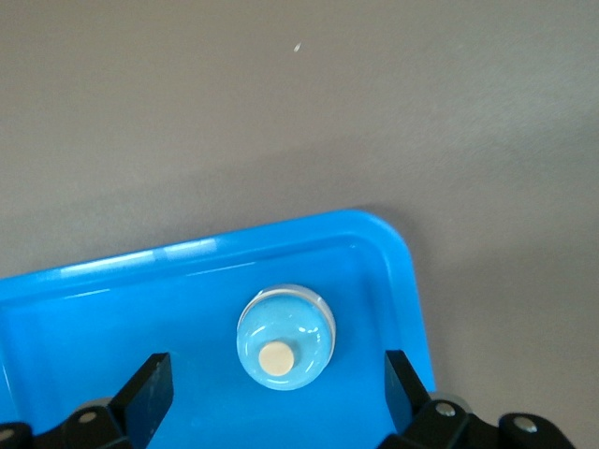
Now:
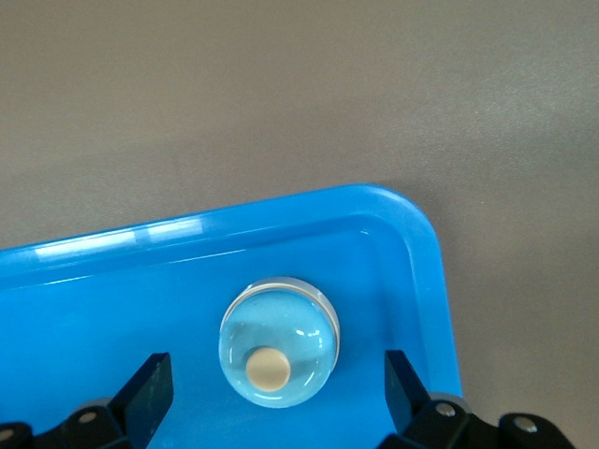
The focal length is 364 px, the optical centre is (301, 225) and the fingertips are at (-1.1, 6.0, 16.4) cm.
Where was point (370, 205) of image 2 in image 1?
[356, 227]
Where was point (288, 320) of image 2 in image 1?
[292, 319]
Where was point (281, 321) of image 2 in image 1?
[286, 321]
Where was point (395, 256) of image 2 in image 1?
[378, 266]
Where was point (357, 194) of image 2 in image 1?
[346, 217]
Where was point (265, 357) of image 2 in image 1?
[274, 350]
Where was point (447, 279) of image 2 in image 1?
[419, 284]
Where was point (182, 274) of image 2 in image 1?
[201, 284]
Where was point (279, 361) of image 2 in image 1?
[285, 352]
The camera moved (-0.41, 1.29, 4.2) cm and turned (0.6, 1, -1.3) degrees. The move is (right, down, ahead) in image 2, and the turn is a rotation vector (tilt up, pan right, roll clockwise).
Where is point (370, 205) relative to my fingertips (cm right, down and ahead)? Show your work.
Same point in image 1: (356, 227)
Lens distortion: small
Without the rotation = (356, 227) rotated by (-0.6, -1, 1.3) degrees = (349, 232)
Parallax in y = 232 - 205 = 27 px
Pixels from centre = 232 - 225 = 7 px
Depth = (focal length · move down - pixels from centre · move ahead) / parallax = (364 · 1.29 - 7 · 4.2) / 27 = (469.56 - 29.4) / 27 = 440.16 / 27 = 16.3 cm
Right of the camera = (x - centre x) · depth / focal length = (370 - 301) · 16.3 / 364 = 3.1 cm
Down from the camera = (y - centre y) · depth / focal length = (205 - 225) · 16.3 / 364 = -0.9 cm
From the fingertips = (right, down, depth) - fingertips = (3.1, -0.9, 16.3) - (-1.1, 6.0, 16.4) = (4.2, -6.9, -0.1) cm
Is that point where the fingertips would close? no
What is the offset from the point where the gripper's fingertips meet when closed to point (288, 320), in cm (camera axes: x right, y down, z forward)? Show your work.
Same point in image 1: (292, 319)
Lens distortion: small
Without the rotation = (292, 319) rotated by (-0.6, -1, 1.3) degrees = (283, 323)
Parallax in x = 283 - 288 = -5 px, too small to triangulate
Depth by eye ≈ 16.8 cm
Right of the camera = (x - centre x) · depth / focal length = (288 - 301) · 16.8 / 364 = -0.6 cm
Down from the camera = (y - centre y) · depth / focal length = (320 - 225) · 16.8 / 364 = 4.4 cm
From the fingertips = (right, down, depth) - fingertips = (-0.6, 4.4, 16.8) - (-1.1, 6.0, 16.4) = (0.5, -1.6, 0.4) cm
Is that point where the fingertips would close? maybe
